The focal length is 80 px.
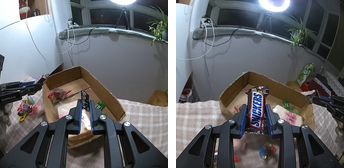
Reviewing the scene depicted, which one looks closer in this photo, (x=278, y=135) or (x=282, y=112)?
(x=278, y=135)

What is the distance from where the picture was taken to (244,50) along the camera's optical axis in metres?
0.520

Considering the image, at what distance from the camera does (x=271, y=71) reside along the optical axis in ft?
2.377

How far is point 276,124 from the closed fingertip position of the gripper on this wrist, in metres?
0.060

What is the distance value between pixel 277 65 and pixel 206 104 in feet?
2.102

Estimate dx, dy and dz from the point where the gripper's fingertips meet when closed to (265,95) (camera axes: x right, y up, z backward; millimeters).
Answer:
(15, 18, -1)

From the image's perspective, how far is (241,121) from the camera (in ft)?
0.254

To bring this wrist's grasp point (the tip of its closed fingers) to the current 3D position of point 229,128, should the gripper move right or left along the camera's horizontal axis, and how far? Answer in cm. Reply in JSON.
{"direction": "left", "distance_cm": 2.4}

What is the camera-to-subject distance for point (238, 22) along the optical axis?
919 mm

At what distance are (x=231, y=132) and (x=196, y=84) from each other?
2.394 feet

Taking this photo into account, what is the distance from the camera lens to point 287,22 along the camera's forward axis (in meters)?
1.067

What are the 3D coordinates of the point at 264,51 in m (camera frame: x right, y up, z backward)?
(0.036, 0.248, -0.575)

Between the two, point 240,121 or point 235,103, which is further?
point 235,103

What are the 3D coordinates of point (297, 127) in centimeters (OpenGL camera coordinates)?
(4.0, -4.6, -6.9)

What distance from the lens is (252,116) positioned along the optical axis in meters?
0.100

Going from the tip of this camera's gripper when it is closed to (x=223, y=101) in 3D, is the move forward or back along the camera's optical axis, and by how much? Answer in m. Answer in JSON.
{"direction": "forward", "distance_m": 0.057}

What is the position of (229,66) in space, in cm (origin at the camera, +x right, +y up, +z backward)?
(-23.4, 13.3, -56.8)

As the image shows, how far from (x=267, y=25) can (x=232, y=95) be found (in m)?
0.582

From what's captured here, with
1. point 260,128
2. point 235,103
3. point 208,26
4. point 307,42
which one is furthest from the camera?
point 307,42

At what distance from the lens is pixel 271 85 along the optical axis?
0.283 metres

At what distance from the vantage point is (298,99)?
0.270 m

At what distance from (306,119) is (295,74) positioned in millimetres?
743

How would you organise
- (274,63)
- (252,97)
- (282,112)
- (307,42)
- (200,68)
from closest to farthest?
1. (252,97)
2. (282,112)
3. (200,68)
4. (274,63)
5. (307,42)

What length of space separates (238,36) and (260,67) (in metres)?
0.318

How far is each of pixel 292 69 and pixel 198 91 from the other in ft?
3.248

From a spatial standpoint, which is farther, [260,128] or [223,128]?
[260,128]

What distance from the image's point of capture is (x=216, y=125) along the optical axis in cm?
16.3
